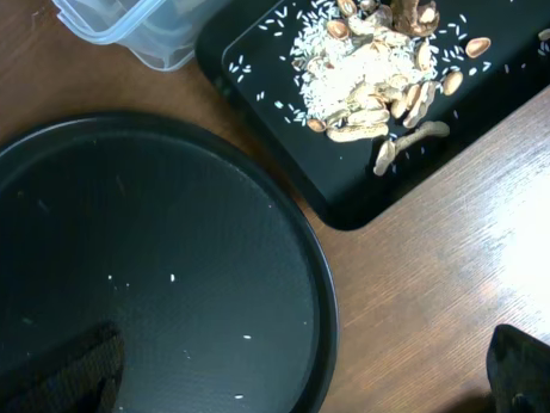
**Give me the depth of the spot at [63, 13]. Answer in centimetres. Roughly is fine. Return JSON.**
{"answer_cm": 22}

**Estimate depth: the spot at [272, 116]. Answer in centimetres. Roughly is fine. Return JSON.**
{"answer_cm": 32}

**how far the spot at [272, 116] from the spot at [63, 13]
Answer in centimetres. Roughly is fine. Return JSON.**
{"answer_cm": 15}

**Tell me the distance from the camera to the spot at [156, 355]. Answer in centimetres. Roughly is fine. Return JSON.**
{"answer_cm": 37}

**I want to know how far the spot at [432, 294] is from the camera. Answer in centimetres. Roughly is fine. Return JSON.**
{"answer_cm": 33}

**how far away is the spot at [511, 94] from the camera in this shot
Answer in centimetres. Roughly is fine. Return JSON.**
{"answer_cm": 29}

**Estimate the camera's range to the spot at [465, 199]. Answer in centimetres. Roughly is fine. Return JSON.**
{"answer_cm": 31}

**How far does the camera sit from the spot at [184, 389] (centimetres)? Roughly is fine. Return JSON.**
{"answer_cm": 37}

